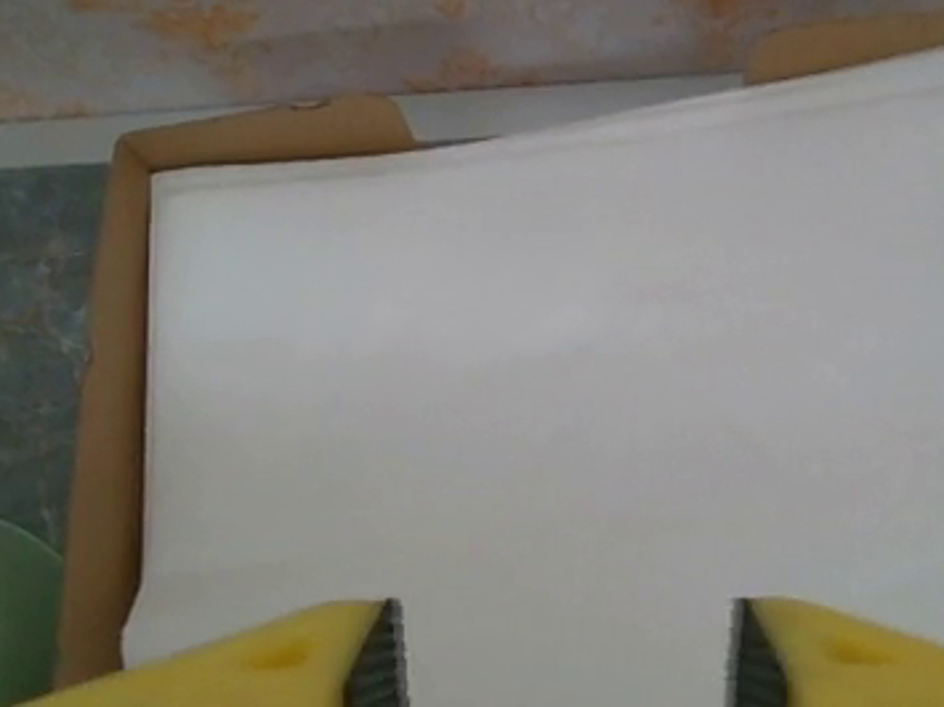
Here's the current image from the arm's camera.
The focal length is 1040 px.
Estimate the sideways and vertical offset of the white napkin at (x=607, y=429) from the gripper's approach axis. Right: 0.009 m; down: 0.054 m.
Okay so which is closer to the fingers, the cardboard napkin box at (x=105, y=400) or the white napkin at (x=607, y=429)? The white napkin.
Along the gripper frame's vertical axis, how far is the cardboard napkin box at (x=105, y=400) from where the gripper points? Down: 0.051 m.
